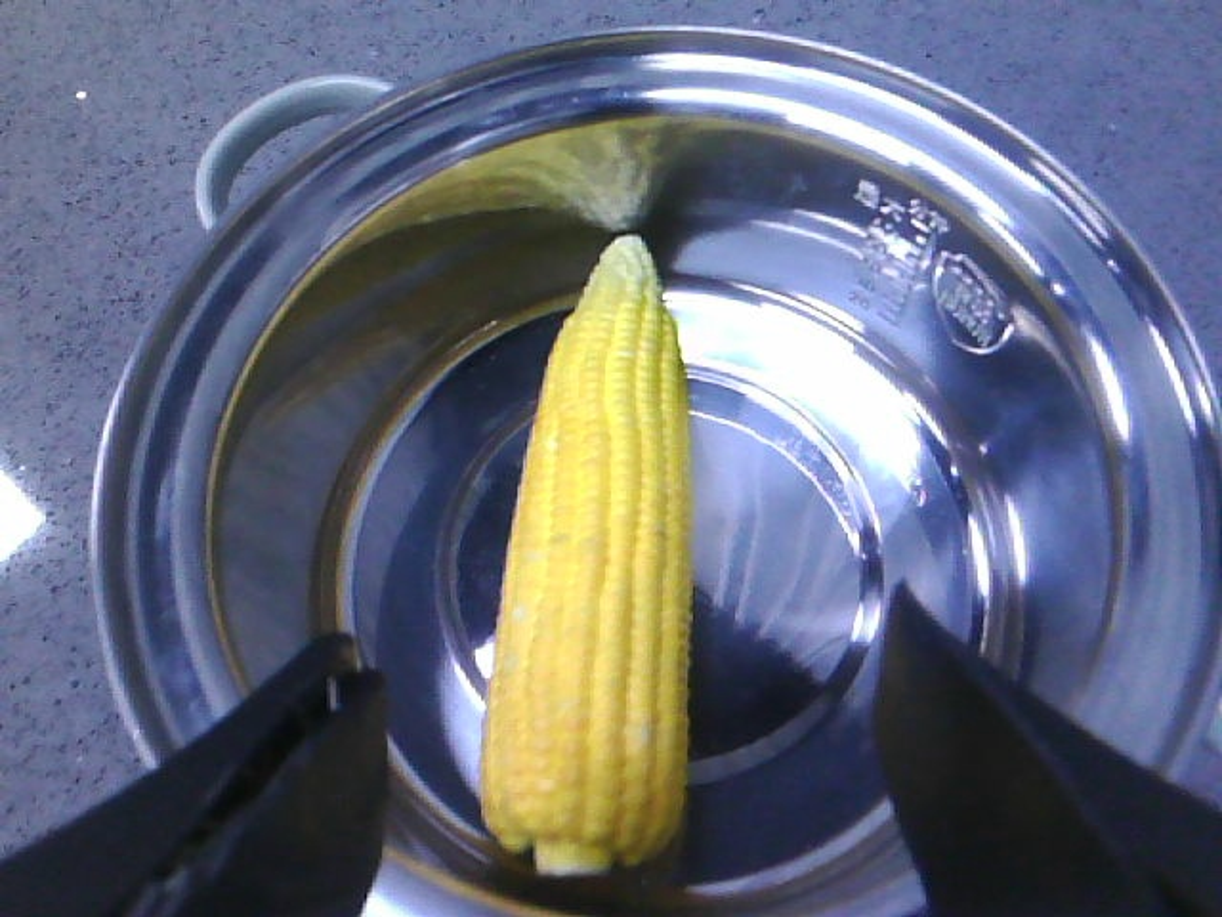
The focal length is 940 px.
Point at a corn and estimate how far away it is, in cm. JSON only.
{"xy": [583, 778], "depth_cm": 20.1}
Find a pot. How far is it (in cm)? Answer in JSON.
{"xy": [951, 396], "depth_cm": 26.1}
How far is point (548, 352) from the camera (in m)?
0.30
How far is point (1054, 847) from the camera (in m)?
0.07
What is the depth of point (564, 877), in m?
0.20
